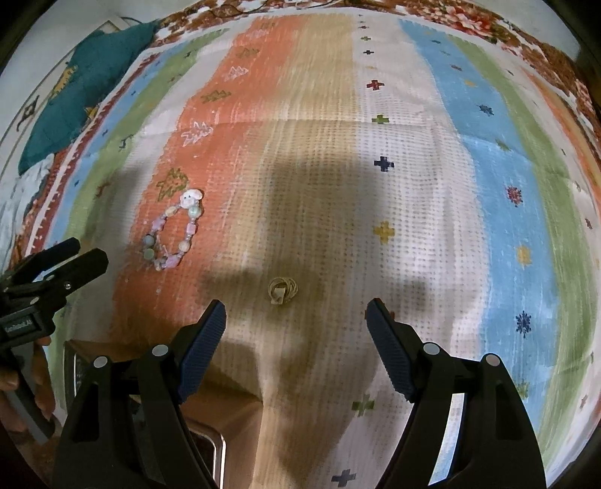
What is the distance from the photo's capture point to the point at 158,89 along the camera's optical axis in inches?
11.01

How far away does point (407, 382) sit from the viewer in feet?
0.212

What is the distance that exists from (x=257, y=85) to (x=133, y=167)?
182mm

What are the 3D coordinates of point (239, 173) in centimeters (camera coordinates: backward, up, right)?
(-18.5, 6.2, -5.1)

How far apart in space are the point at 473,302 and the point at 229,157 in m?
0.230

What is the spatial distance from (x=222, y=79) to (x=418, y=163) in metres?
0.276

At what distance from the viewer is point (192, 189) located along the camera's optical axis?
185 millimetres

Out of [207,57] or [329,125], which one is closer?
[329,125]

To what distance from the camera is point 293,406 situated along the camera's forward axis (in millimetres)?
122

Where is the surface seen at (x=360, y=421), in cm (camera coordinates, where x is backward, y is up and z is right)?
(-10.8, -10.6, 3.7)

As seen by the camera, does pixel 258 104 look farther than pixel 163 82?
No

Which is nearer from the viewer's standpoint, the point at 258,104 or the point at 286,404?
the point at 286,404

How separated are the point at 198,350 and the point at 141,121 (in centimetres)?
35.1

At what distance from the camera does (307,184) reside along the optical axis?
0.567ft

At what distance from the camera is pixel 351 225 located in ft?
0.519

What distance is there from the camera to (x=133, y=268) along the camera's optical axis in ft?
0.564

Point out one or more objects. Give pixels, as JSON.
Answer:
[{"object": "small coiled gold ring", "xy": [283, 290]}]

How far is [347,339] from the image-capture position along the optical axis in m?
0.134
